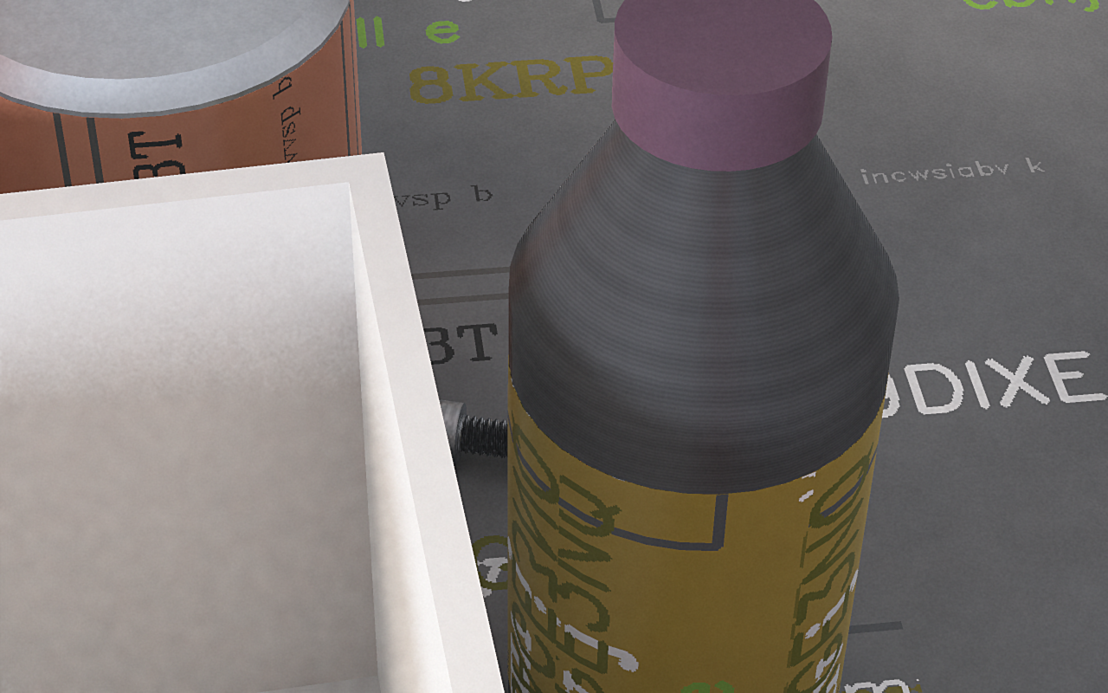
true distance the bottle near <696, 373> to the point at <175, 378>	8.9 cm
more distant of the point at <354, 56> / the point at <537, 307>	The point at <354, 56>
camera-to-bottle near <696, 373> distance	33.2 cm
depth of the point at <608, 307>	33.4 cm
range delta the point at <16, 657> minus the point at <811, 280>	7.6 cm
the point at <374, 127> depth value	55.4 cm
